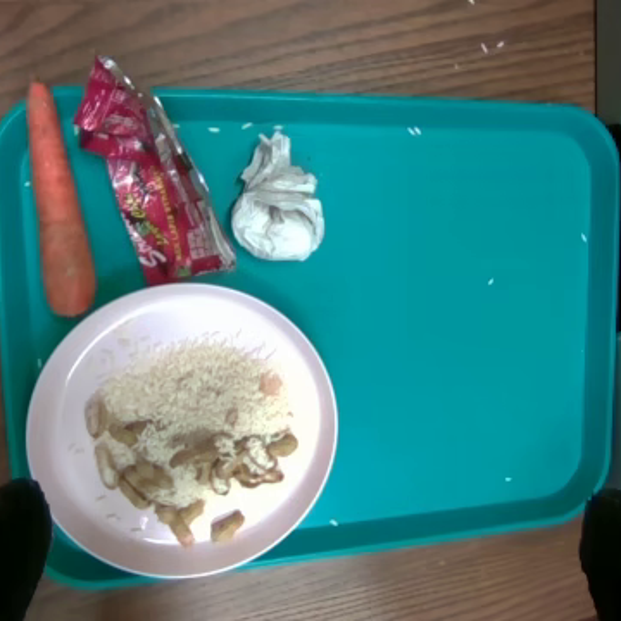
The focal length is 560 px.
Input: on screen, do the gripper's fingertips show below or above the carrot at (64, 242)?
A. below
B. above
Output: A
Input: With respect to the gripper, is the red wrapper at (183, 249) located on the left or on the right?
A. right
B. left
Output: B
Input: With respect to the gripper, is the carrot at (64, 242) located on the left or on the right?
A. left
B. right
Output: A
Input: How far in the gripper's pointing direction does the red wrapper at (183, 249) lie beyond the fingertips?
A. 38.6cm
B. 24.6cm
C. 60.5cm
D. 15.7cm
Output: B
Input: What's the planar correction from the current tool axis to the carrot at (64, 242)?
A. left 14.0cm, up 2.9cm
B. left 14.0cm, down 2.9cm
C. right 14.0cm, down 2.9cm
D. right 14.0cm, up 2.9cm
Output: B
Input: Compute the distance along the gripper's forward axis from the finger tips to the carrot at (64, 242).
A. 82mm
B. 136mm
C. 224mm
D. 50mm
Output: C
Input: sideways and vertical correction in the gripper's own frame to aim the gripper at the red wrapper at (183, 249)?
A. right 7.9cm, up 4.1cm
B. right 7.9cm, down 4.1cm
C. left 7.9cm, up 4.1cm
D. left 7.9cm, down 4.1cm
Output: D
